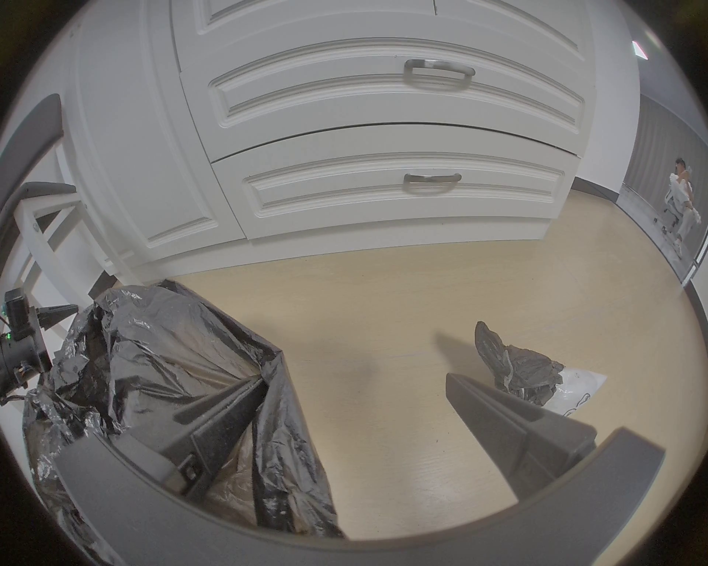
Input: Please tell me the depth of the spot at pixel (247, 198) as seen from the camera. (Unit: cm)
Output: 32.7 centimetres.
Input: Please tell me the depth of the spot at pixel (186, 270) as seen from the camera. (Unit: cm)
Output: 47.3 centimetres.
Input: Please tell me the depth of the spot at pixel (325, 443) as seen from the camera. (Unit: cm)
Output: 20.6 centimetres.
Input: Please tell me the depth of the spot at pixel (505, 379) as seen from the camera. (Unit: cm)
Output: 14.8 centimetres.
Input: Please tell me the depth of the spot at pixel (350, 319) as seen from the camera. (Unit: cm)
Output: 33.3 centimetres.
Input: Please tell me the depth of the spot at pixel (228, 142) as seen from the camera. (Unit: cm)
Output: 24.2 centimetres.
